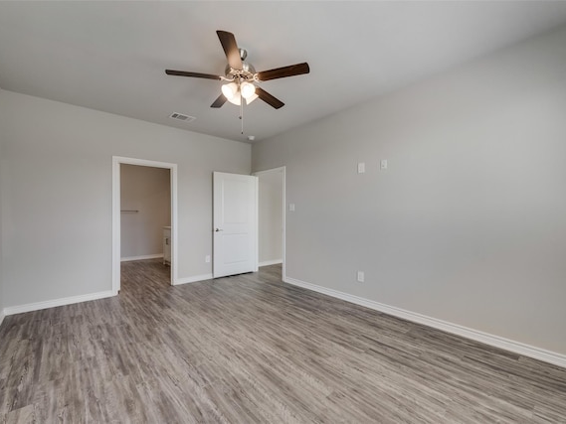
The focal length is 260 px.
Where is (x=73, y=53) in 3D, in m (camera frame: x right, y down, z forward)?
(-1.99, -1.50, 2.34)

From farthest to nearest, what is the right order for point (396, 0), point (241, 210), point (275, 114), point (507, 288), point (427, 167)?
point (241, 210) > point (275, 114) > point (427, 167) > point (507, 288) > point (396, 0)

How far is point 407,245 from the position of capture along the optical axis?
3172mm

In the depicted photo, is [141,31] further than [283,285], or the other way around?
[283,285]

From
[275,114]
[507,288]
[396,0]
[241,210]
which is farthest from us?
[241,210]

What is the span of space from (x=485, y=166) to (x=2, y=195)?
17.9 feet

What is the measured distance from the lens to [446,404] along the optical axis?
5.84ft

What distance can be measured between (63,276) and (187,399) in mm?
2929

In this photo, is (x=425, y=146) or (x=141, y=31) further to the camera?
(x=425, y=146)

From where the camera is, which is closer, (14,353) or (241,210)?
(14,353)

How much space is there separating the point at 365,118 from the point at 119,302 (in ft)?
14.0

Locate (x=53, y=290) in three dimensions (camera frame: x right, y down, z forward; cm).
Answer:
(-311, 106, 333)

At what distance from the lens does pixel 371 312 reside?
339cm

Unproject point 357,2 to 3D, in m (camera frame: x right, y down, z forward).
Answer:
(0.54, -1.53, 1.90)

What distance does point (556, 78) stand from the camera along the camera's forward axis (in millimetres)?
2294

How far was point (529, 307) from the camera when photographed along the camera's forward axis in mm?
2410

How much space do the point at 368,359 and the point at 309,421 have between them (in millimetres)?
903

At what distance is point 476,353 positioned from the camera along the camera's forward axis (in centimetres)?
243

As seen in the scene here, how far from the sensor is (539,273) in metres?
2.36

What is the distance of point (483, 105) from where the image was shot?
2.63m

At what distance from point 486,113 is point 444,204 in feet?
3.11

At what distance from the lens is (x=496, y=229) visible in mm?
2566

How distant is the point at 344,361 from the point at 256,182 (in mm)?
3884
